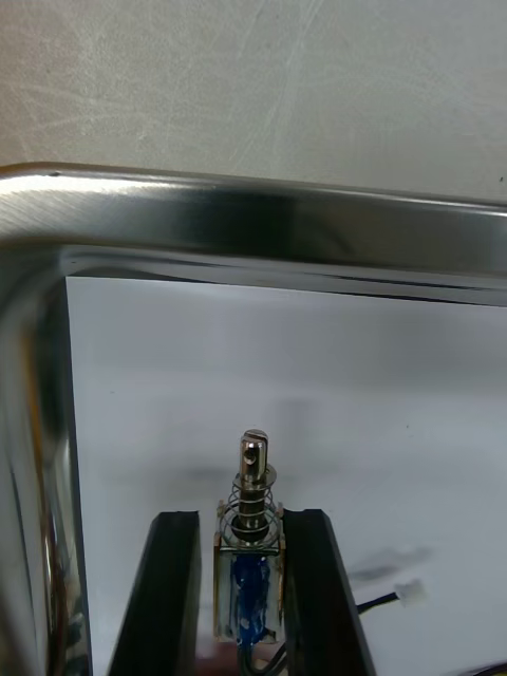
The real-world distance between the spot at pixel <341, 361> and the spot at pixel <450, 617> is approximately 10.7 centimetres.
Measured from the camera, the spot at pixel <400, 117> is 9.1 centimetres away.
The distance separating the spot at pixel <400, 117> and the spot at pixel <325, 305> is roughly 4.5 centimetres.
